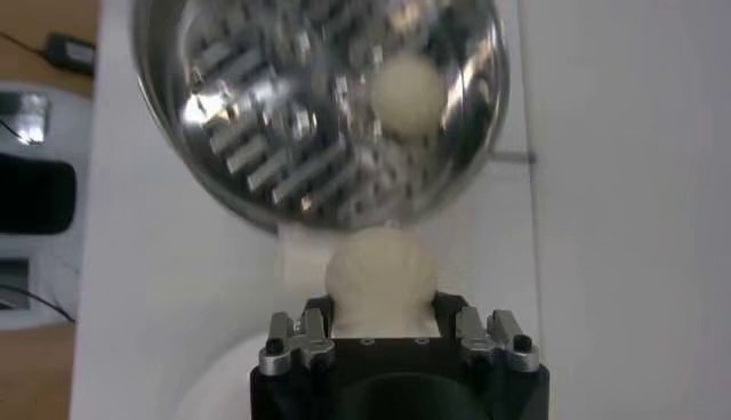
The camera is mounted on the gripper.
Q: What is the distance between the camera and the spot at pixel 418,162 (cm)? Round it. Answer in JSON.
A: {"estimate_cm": 37}
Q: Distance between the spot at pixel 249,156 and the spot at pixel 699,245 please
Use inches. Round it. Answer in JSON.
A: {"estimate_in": 16}
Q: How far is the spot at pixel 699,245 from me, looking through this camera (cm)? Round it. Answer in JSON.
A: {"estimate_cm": 34}
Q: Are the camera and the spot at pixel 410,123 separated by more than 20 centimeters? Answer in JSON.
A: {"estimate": true}
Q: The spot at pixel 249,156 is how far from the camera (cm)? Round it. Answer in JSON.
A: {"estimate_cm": 33}
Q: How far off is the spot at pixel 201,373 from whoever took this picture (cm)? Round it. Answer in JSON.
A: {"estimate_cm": 44}
